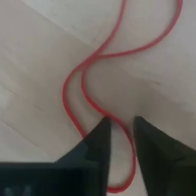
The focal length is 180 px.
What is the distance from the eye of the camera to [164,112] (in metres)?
0.08

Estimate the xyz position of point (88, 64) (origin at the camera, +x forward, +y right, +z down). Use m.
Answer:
(0.069, -0.004, -0.013)

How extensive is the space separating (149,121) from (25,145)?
58 mm

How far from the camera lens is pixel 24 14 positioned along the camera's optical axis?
0.07 m

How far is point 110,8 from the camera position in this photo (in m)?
0.07

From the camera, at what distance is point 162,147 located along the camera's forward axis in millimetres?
67

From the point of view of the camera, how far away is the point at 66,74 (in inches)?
2.77

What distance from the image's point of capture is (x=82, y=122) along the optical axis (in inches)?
3.07

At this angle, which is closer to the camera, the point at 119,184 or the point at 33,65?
the point at 33,65

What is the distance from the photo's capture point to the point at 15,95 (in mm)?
73

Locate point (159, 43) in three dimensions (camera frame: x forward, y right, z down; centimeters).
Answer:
(6.9, 2.4, -2.2)

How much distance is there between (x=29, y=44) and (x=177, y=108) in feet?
0.22

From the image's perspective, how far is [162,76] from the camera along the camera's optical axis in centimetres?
7.4

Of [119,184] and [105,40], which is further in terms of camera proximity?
[119,184]

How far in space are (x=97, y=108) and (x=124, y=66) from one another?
21 mm

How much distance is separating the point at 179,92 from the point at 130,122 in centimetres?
2.5
